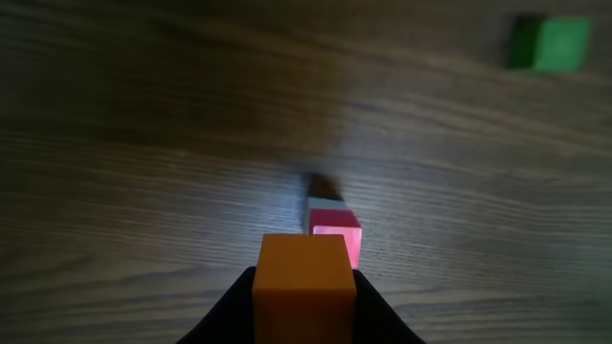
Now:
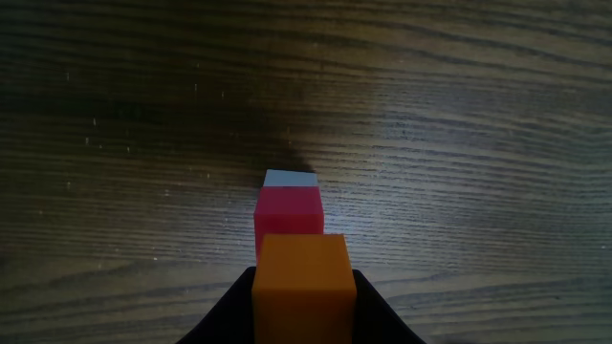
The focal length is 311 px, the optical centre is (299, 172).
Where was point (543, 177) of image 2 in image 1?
[512, 213]
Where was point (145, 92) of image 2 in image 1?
[223, 134]
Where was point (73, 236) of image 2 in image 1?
[146, 242]
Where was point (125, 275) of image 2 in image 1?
[183, 277]
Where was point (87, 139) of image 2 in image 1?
[173, 166]
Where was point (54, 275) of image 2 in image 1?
[125, 274]
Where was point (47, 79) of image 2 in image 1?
[151, 120]
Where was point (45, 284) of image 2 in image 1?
[115, 282]
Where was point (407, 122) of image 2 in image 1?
[414, 167]
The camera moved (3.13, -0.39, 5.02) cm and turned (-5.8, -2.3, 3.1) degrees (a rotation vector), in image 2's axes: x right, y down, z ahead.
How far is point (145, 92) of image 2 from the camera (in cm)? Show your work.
In image 1: (223, 134)
Lens distortion: small
Without the rotation = (223, 134) rotated by (5.8, 2.3, -3.1) degrees = (232, 106)
Parallax in x = 232 - 145 = 87 px
Pixels from centre = 232 - 299 = -67 px
Depth = (focal length * move right - pixels from centre * move ahead) / parallax = (311 * 3.13 - (-67) * 5.02) / 87 = (973.43 - (-336.34)) / 87 = 1309.77 / 87 = 15.1 cm
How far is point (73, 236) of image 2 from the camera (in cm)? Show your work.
In image 1: (146, 242)
Lens distortion: small
Without the rotation = (146, 242) rotated by (5.8, 2.3, -3.1) degrees = (167, 216)
Parallax in x = 167 - 73 = 94 px
Pixels from centre = 167 - 299 = -132 px
Depth = (focal length * move right - pixels from centre * move ahead) / parallax = (311 * 3.13 - (-132) * 5.02) / 94 = (973.43 - (-662.64)) / 94 = 1636.07 / 94 = 17.4 cm
